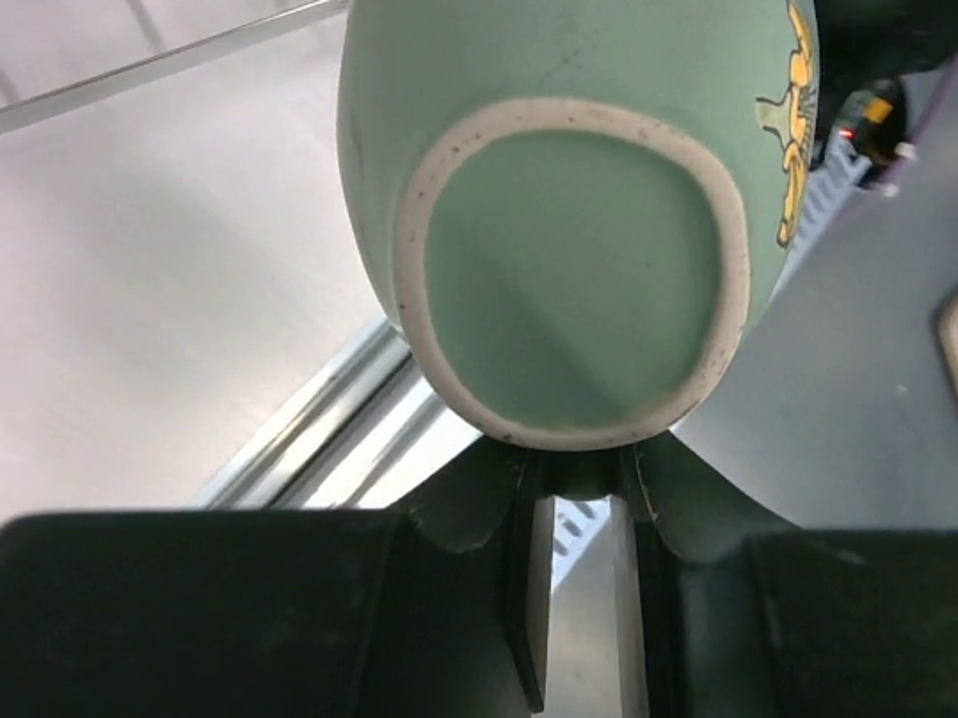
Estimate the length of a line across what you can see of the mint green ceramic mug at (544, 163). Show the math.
True size ≈ 6.3 cm
Edges: (340, 163), (806, 163)
Apparent size = 806 - 340 = 466 px
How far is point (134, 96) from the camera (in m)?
0.234
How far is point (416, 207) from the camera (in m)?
0.075
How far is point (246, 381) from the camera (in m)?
0.261
